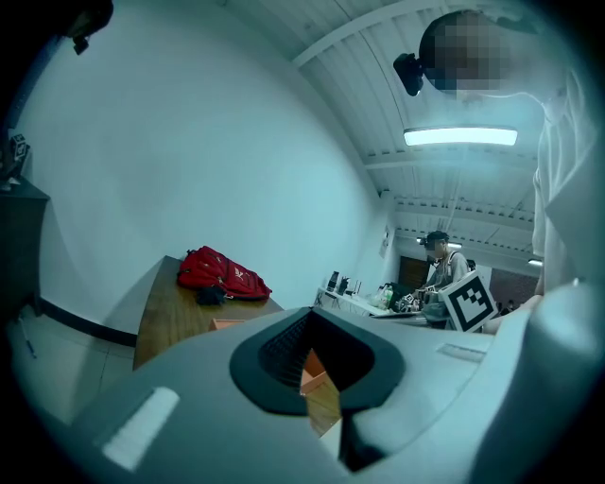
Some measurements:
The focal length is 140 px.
- the orange box seen at [316, 371] or the spot at [233, 220] in front: orange box seen at [316, 371]
- the spot at [371, 164] range from camera (meters): 2.0
- the spot at [418, 233] camera depth (meters): 3.8
